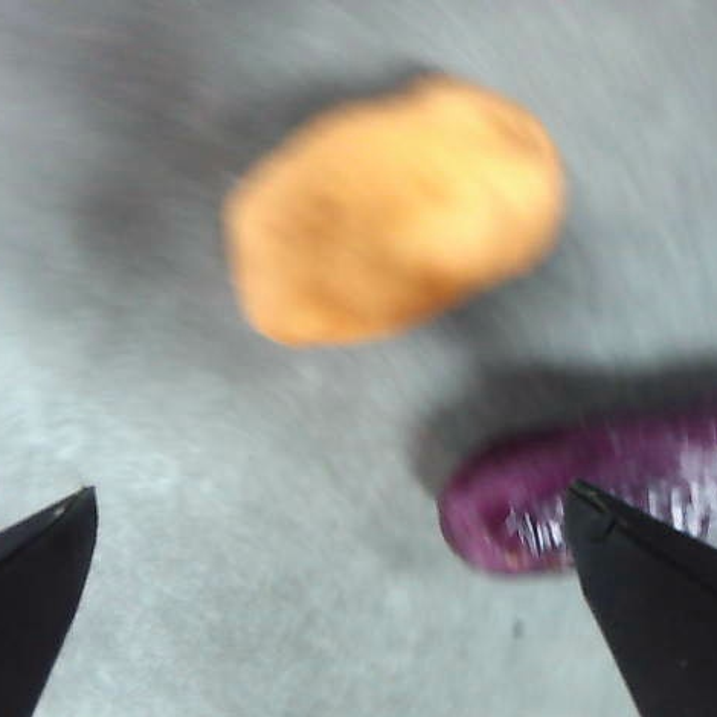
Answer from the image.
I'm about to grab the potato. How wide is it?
59 millimeters

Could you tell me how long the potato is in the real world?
93 millimeters

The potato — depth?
172 millimeters

